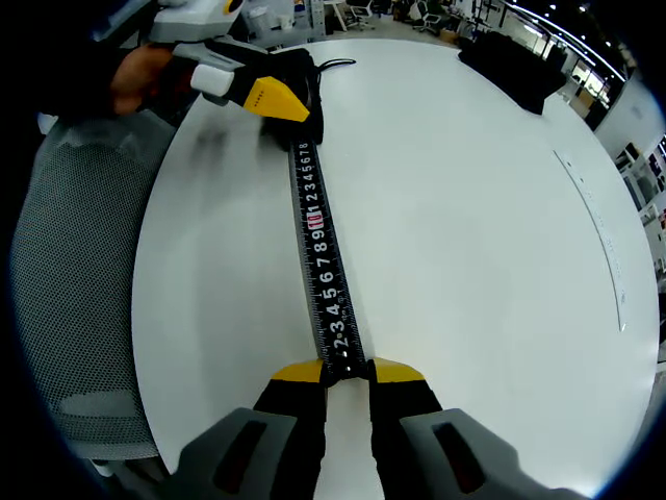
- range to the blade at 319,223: 14.0 cm
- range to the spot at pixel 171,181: 18.9 cm
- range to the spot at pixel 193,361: 12.4 cm
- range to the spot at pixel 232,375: 12.2 cm
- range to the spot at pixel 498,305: 13.0 cm
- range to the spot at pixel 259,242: 15.5 cm
